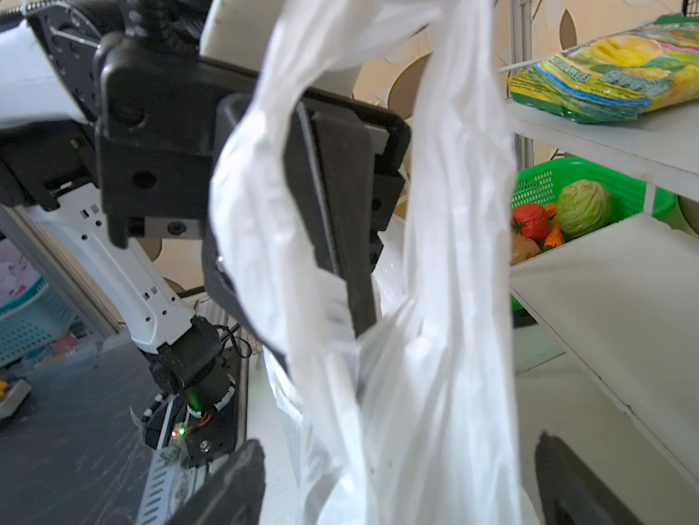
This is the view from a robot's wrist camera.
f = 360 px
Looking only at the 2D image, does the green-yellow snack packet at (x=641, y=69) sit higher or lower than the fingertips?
Higher.
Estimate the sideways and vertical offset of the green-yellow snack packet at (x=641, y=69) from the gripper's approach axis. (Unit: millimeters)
151 millimeters right and 84 millimeters up.
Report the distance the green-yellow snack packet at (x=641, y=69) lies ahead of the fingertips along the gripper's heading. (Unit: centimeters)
18.1 centimeters.
